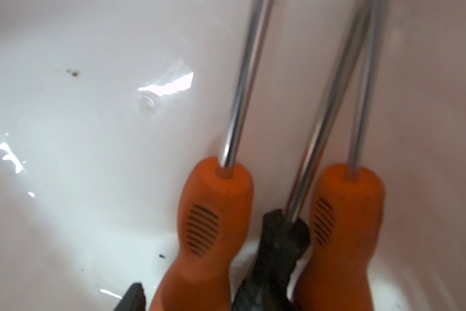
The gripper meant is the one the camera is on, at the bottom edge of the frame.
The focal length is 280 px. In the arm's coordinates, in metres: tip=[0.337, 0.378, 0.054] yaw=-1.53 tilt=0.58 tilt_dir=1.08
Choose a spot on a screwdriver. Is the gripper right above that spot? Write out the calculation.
Screwdriver: at (190, 307)
Spot straight below the gripper: (212, 298)
Error right in the image ≈ -0.004 m
Error up in the image ≈ -0.001 m
Image right, in the arm's axes = (cos(yaw), sin(yaw)) = (cos(-1.53), sin(-1.53)) = (0.041, -0.999)
Image up, in the arm's axes = (-sin(yaw), cos(yaw)) = (0.999, 0.041)
Move = error right * image right + error up * image up = -0.004 * (0.041, -0.999) + (-0.001) * (0.999, 0.041) = (-0.001, 0.004) m
Goal = tip + move = (0.337, 0.378) + (-0.001, 0.004) = (0.336, 0.382) m
Distance to move = sqrt((-0.001)^2 + 0.004^2) = 0.004 m
Lined up (within 0.02 m)? 0.004 < 0.02, so yes
